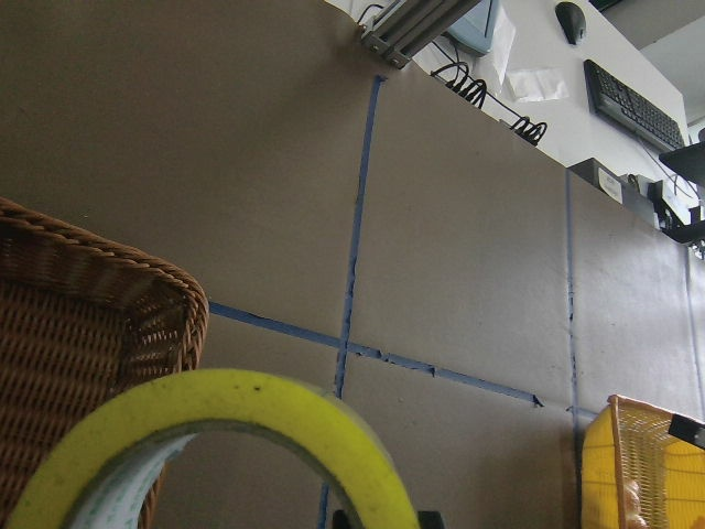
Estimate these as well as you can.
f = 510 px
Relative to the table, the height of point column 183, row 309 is 63 mm.
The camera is 434 mm above the table.
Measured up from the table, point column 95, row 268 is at 49 mm.
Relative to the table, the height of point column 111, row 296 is 26 mm.
